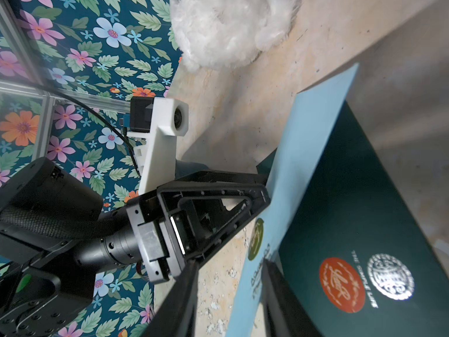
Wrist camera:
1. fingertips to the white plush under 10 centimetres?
no
